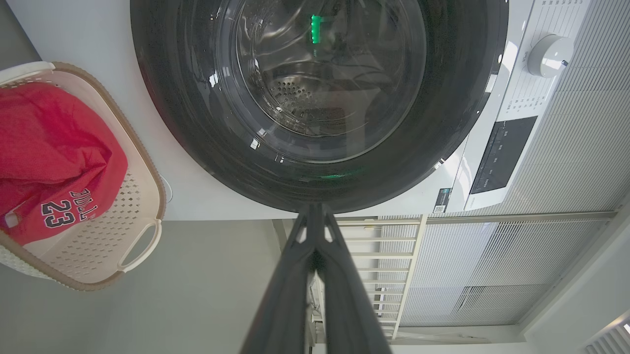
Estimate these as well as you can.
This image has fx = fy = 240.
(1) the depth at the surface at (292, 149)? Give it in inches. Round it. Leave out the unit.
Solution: 17
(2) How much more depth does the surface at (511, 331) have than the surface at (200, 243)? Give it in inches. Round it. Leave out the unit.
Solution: 45
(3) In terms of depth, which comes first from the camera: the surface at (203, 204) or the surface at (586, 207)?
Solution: surface at (203, 204)
